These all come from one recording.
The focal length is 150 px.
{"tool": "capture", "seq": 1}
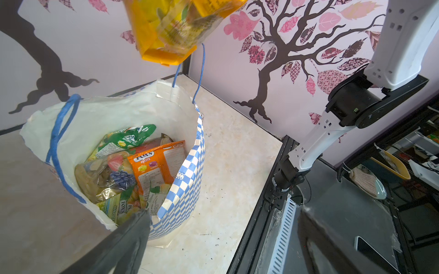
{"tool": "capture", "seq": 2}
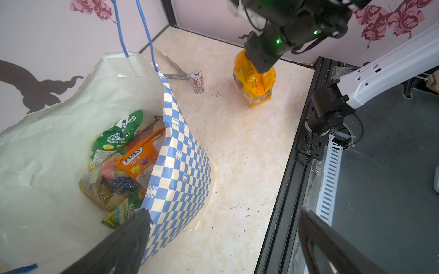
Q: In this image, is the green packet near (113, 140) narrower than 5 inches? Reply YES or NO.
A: YES.
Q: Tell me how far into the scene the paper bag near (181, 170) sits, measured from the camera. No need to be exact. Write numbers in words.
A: Eight inches.
